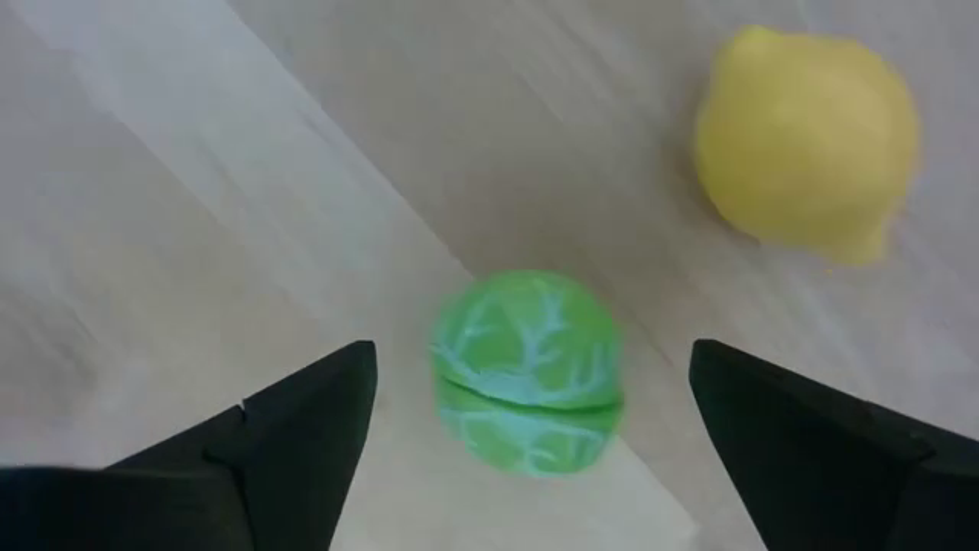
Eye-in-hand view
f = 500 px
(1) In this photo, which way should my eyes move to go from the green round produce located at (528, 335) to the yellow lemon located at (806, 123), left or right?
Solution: right
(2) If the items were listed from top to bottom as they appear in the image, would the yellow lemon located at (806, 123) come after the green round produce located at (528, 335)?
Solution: no
